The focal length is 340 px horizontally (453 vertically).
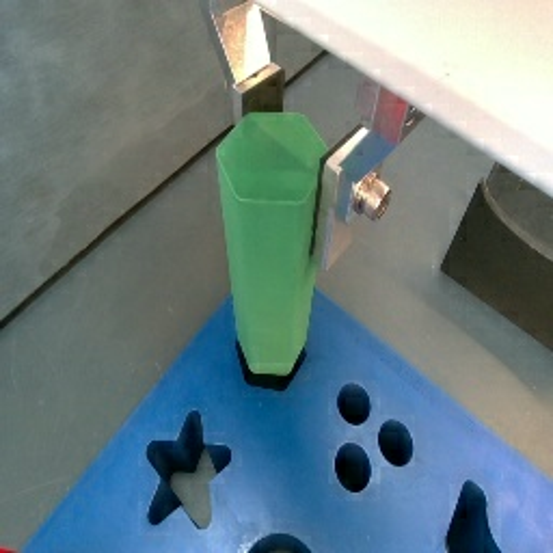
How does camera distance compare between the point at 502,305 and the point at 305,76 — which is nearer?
the point at 502,305

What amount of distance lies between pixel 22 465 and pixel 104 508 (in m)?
0.102

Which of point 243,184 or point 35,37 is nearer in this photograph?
point 243,184

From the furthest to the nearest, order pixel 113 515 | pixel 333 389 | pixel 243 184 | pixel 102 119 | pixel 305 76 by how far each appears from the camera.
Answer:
pixel 305 76 > pixel 102 119 > pixel 333 389 > pixel 113 515 > pixel 243 184

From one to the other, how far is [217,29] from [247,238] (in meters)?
0.058

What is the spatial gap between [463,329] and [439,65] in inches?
9.65

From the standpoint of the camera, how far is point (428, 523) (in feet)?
0.537

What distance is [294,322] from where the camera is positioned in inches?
6.37

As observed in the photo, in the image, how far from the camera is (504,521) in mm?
164

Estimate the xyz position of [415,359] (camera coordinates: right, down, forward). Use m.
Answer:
(0.112, 0.047, 0.259)

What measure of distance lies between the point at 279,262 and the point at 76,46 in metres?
0.287

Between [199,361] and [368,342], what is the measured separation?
0.341ft

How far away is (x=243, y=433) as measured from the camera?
186 millimetres

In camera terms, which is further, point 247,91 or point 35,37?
point 35,37

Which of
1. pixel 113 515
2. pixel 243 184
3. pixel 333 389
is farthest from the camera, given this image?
pixel 333 389

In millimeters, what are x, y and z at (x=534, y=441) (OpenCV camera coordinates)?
(181, 83, 229)

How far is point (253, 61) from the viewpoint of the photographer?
0.133 m

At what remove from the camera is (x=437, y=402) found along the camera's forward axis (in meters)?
0.191

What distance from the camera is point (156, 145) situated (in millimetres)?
342

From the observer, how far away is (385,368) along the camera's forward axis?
0.661 ft

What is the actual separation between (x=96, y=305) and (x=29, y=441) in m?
0.088

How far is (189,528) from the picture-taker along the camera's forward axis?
6.47 inches

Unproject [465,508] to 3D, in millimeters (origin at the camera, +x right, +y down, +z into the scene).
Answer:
(106, 93, 181)
